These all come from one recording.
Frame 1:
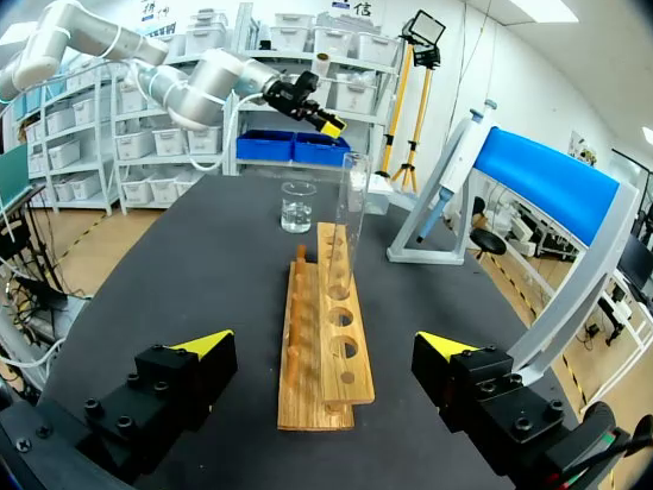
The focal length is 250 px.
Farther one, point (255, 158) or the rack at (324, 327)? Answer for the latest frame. Point (255, 158)
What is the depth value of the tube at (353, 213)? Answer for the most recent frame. About 17.9 cm
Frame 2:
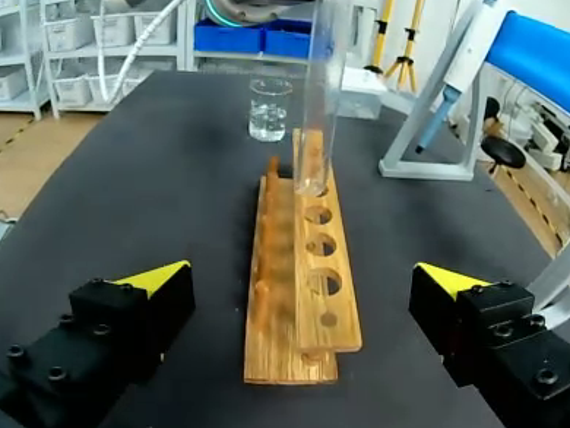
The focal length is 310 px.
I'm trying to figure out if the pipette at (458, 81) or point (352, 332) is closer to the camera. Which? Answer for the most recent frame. Point (352, 332)
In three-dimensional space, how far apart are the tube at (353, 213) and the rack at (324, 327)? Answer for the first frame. About 9.1 cm
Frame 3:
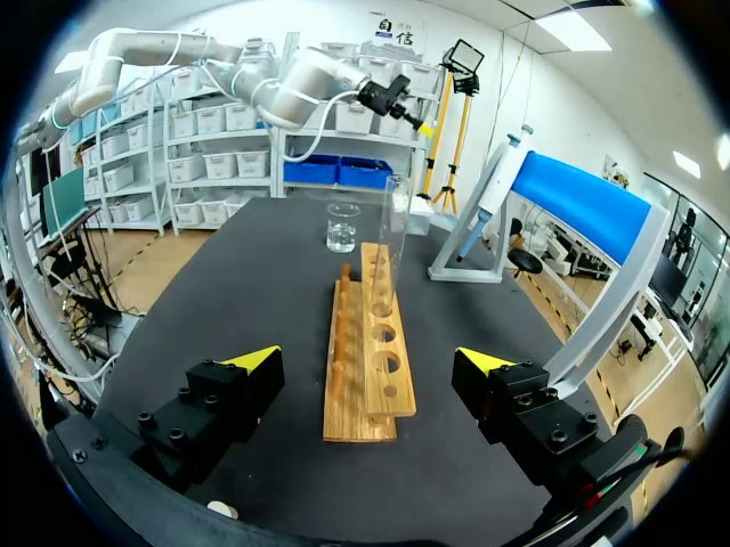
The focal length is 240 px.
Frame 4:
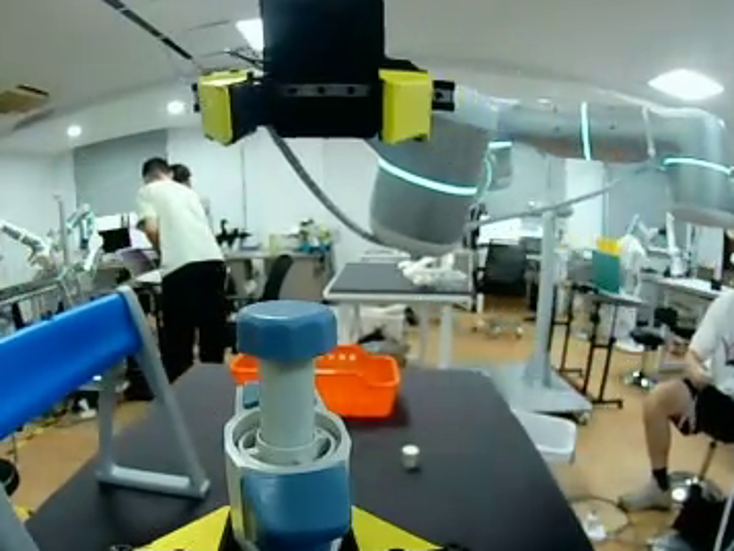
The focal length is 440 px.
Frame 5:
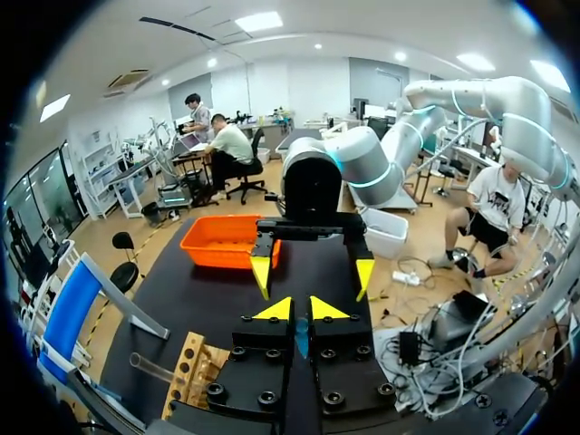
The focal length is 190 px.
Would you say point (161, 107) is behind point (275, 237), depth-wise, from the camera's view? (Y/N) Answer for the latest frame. Y
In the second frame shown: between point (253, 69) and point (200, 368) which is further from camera Point (253, 69)
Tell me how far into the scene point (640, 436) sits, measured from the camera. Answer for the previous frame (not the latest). About 212.8 cm
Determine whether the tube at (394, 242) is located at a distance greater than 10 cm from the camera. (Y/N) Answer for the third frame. Y
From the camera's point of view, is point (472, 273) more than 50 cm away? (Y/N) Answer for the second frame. N
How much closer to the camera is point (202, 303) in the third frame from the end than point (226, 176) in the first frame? 41.4 cm
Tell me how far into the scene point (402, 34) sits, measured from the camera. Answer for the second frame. About 197.4 cm
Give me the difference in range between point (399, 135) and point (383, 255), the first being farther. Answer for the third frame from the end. About 144.9 cm
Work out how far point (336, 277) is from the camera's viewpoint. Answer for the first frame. About 21.4 cm
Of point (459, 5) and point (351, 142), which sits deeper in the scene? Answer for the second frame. Point (459, 5)
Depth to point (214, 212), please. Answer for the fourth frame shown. About 558.7 cm
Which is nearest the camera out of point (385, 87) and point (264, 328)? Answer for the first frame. Point (264, 328)
